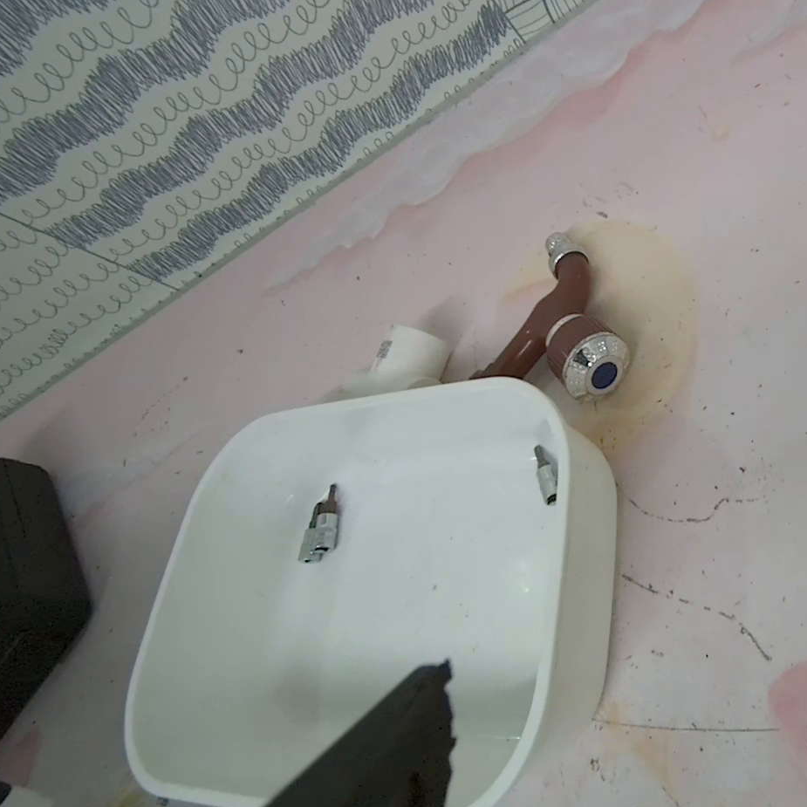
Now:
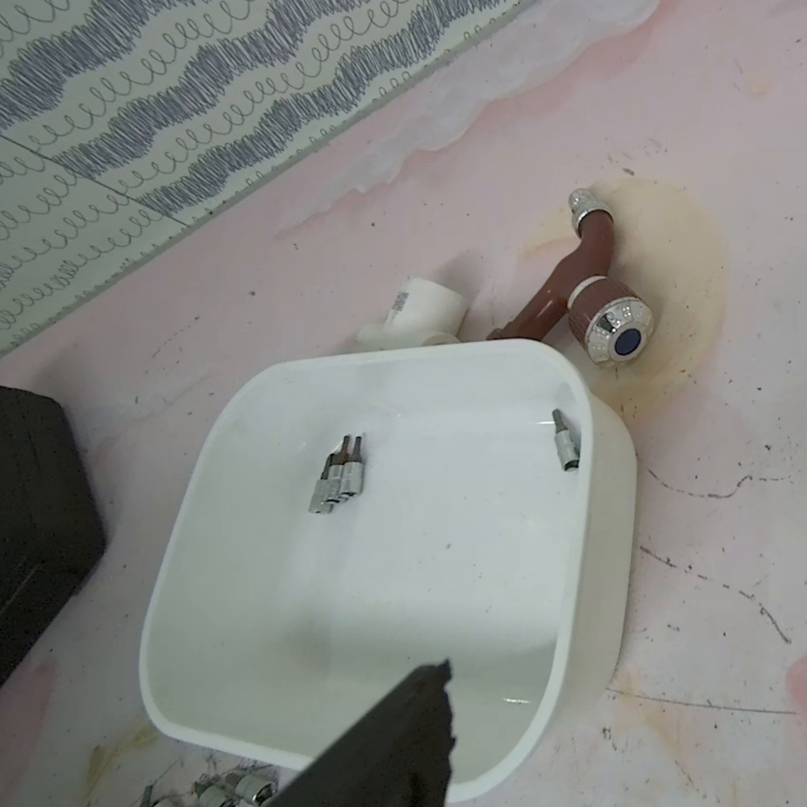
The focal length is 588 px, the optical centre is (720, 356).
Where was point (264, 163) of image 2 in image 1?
[252, 225]
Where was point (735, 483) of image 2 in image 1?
[712, 507]
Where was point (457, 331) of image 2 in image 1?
[441, 375]
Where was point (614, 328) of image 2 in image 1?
[590, 362]
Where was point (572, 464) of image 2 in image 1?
[552, 498]
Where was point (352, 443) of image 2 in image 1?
[337, 491]
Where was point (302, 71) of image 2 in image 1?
[288, 135]
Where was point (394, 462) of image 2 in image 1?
[380, 508]
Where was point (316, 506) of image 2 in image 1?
[305, 555]
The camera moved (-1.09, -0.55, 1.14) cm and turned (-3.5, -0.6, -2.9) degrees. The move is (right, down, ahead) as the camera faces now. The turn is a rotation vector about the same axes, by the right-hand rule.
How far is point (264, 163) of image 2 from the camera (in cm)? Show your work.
Same point in image 1: (252, 225)
Lens distortion: small, but non-square pixels can throw off triangulation
Depth: about 52.8 cm
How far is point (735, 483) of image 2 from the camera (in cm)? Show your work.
Same point in image 1: (712, 507)
Lens distortion: small, but non-square pixels can throw off triangulation
Depth: about 27.5 cm
